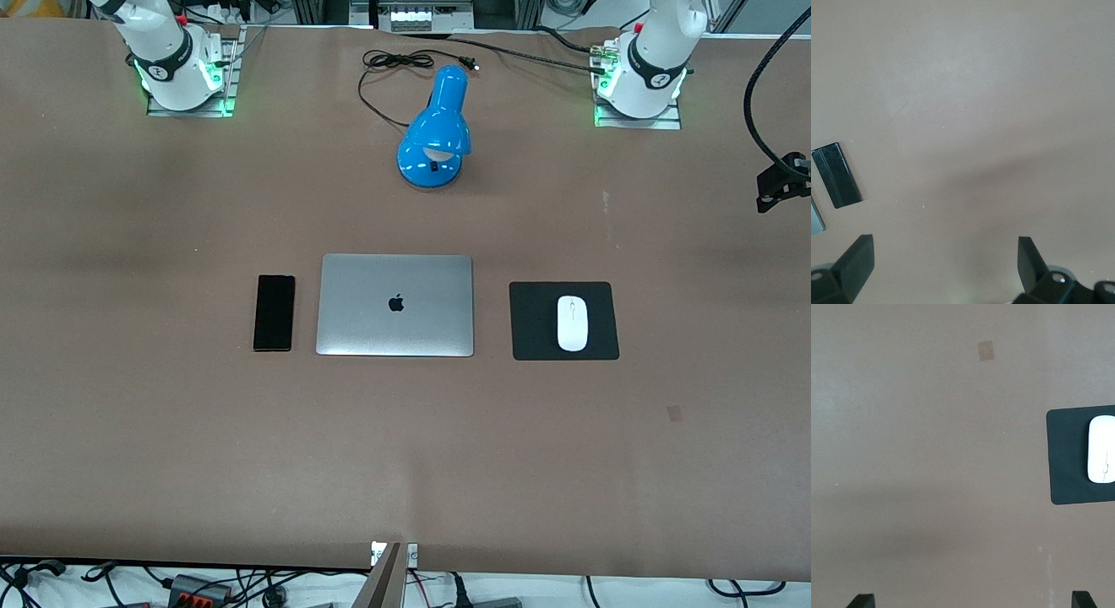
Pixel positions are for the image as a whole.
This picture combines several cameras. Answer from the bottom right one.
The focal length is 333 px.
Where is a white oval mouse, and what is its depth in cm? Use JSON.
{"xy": [1105, 449], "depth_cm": 54.5}
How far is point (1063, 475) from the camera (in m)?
0.57
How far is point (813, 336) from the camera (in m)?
0.54
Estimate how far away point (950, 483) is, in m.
0.58
